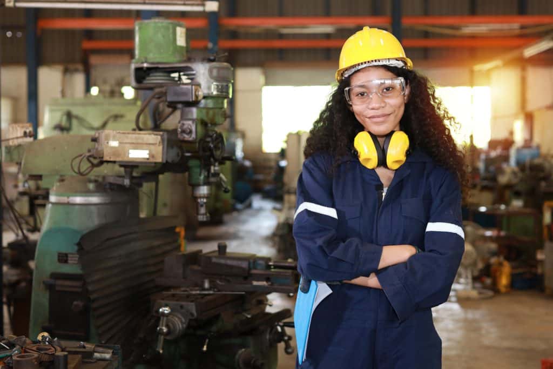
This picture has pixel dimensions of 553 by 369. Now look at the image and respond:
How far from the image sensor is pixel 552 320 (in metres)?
3.89

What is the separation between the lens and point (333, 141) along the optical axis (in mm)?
1522

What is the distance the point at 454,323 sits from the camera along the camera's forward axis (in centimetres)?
383

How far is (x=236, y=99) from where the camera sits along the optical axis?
474 inches

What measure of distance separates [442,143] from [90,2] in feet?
5.75

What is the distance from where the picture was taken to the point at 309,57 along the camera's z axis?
11.9 metres

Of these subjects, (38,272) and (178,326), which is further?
(38,272)

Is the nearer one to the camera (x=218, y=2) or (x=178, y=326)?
(x=178, y=326)

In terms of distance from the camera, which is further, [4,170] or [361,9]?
[361,9]

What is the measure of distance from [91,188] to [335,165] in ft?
4.40

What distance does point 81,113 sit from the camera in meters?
4.82

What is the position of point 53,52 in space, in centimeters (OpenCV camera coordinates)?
(-395, -233, 1139)

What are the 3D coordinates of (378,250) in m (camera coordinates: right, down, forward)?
(0.21, 0.14, 1.36)

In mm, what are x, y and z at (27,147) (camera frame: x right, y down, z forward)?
(-1152, -170, 2973)

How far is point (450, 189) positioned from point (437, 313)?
2.79 metres

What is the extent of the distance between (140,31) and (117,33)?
30.7 feet

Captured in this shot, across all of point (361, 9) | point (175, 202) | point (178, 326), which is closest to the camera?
point (178, 326)

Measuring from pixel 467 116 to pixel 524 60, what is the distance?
4.30 ft

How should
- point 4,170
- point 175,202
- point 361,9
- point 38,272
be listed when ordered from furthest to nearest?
point 361,9
point 4,170
point 175,202
point 38,272

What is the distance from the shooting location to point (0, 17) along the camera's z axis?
10.9m

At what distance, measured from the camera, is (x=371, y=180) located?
1449mm

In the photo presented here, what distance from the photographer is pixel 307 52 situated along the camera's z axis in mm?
11859

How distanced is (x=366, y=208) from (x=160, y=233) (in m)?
1.39
